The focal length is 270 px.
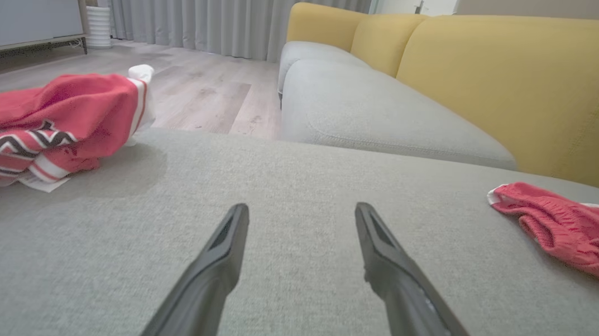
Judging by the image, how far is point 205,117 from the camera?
147.2 cm

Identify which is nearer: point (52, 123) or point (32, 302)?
point (32, 302)

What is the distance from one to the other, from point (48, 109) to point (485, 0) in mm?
1850

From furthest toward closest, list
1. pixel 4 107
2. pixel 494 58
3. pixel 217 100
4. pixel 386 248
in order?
pixel 217 100, pixel 494 58, pixel 4 107, pixel 386 248

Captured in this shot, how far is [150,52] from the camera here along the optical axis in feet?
9.526

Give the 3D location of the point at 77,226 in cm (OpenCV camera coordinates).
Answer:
(-16.7, 4.4, 19.8)

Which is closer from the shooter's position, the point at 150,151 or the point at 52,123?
the point at 52,123

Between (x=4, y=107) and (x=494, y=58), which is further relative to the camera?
(x=494, y=58)

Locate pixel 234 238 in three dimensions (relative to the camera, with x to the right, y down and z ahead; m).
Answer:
(-0.020, 0.022, 0.084)

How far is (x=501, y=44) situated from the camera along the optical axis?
856mm

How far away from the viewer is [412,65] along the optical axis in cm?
141.6

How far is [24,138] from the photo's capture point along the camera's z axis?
20.8 centimetres

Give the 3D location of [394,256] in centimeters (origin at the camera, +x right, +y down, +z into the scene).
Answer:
(2.8, 2.6, 7.7)

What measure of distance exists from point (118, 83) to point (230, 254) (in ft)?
0.792

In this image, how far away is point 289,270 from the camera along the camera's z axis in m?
0.189

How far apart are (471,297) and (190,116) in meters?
1.485

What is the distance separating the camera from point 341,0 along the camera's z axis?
3.299m

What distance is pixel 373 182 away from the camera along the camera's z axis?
317 millimetres

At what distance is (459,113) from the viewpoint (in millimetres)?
986

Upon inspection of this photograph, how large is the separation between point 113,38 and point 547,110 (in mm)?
4135

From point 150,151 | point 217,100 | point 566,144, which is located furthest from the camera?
point 217,100

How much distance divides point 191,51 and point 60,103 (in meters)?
3.560

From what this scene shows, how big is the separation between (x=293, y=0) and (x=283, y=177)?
3545 millimetres
